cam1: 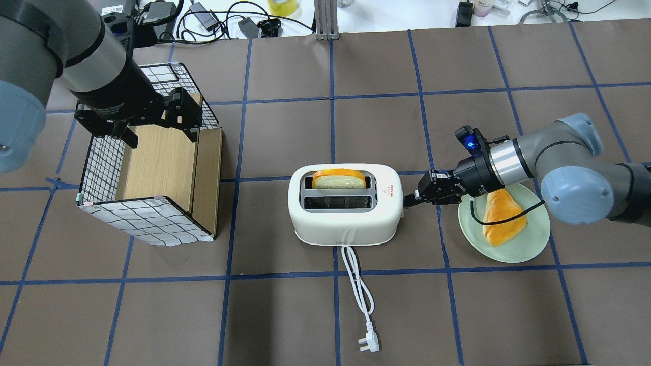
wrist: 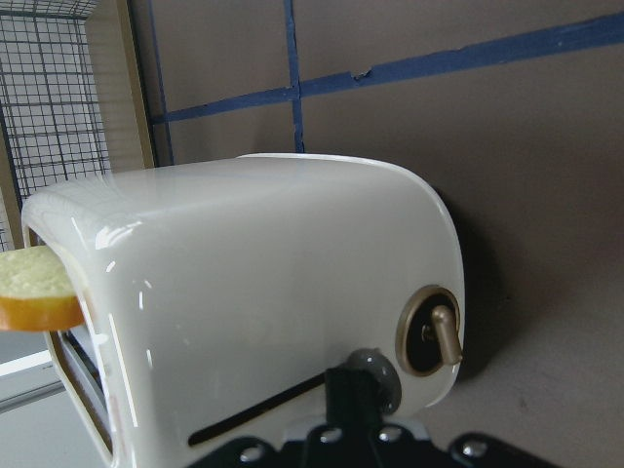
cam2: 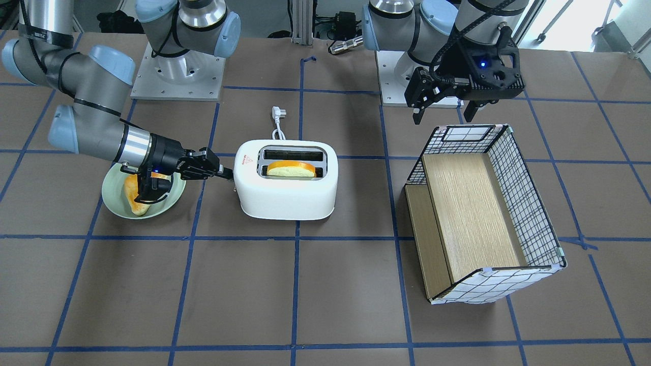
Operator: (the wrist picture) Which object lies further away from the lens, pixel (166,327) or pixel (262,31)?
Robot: Pixel (262,31)
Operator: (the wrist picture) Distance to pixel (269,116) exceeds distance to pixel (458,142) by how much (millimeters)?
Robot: Approximately 120 millimeters
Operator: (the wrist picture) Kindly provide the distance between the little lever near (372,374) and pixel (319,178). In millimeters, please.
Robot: Approximately 89 millimeters
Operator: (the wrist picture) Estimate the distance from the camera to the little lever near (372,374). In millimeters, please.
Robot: Approximately 154 millimeters
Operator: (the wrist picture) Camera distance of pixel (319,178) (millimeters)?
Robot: Approximately 203 millimeters
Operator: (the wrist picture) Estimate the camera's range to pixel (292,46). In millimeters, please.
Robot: Approximately 296 millimeters
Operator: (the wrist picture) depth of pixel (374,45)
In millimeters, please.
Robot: Approximately 242 millimeters
